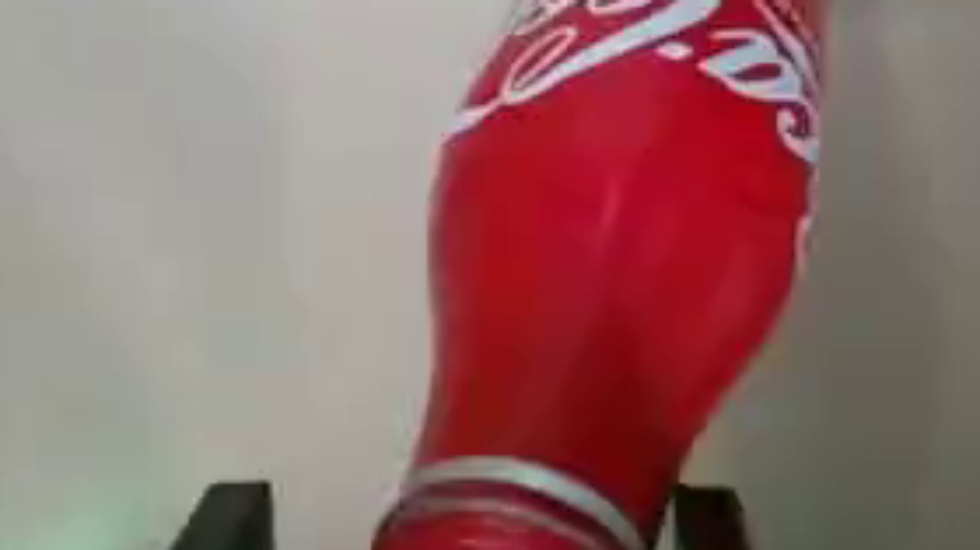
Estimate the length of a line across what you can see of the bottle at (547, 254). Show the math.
Physical size ≈ 4.5 cm
Edge pixels: (430, 210), (765, 336)
Size in the image = √((765 − 430)² + (336 − 210)²) = 358 px
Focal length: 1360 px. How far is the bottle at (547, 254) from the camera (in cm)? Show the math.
Depth = focal length × physical size ÷ size in the image = 1360 × 4.5 ÷ 358 = 17.1 cm
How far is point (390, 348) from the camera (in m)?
0.38
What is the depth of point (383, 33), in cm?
31.5
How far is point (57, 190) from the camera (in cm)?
37.2
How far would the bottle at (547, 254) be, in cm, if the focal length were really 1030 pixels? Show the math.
Depth = focal length × physical size ÷ size in the image = 1030 × 4.5 ÷ 358 = 12.9 cm
